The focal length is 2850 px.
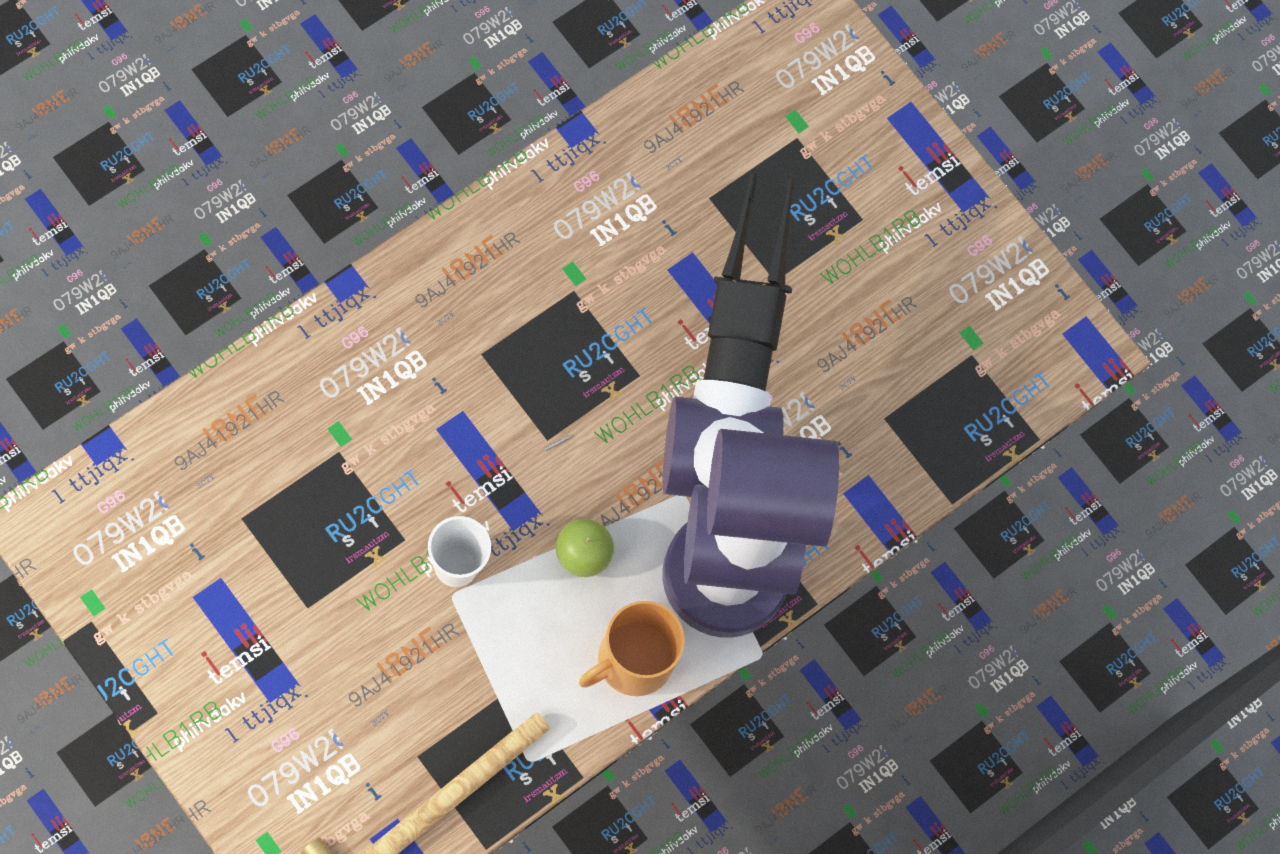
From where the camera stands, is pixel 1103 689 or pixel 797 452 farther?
pixel 1103 689

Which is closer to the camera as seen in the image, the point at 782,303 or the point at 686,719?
the point at 782,303

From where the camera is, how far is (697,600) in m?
3.186

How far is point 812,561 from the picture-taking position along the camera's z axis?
127.95 inches

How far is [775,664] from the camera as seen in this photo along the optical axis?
397.9 centimetres

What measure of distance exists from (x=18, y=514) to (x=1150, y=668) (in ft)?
5.497

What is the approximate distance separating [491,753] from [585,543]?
0.254 meters

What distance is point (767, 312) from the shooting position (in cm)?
312.3

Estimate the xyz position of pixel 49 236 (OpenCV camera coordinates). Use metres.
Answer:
(-0.840, -0.271, 4.050)

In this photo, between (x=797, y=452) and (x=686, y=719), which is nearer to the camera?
(x=797, y=452)

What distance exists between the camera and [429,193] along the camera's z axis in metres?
4.127

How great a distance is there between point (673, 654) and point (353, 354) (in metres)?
0.505

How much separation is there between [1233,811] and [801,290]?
45.09 inches

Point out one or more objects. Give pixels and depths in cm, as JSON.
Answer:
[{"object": "cup", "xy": [458, 550], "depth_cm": 320.7}]

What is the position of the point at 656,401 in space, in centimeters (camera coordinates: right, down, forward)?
(1.9, -2.9, 328.6)

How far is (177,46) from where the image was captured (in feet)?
13.625

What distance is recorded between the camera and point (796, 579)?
3036 millimetres

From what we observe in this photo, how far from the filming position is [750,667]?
3.974m
